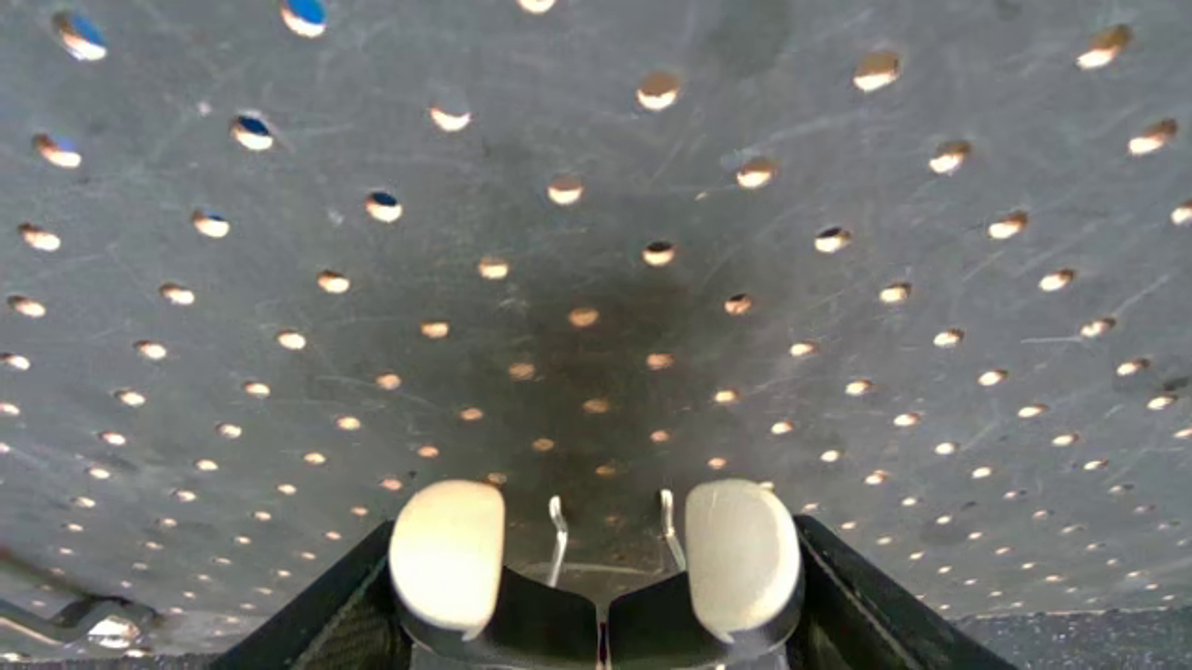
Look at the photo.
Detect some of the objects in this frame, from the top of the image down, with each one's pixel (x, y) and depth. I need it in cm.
silver metal hook: [671, 538]; 16.8 cm
black metal object: [75, 620]; 19.7 cm

